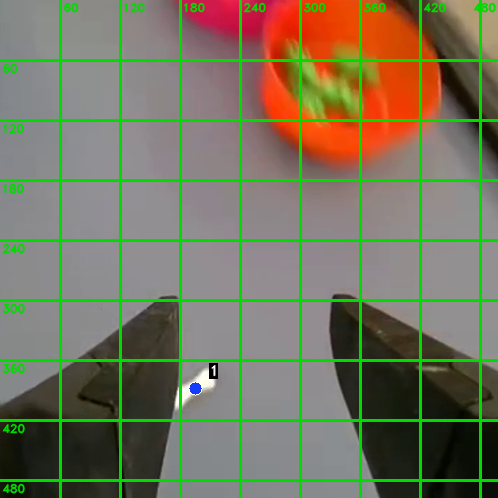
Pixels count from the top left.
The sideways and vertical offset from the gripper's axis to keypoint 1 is 2 cm left and 10 cm down.
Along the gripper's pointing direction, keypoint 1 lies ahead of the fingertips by 10 cm.
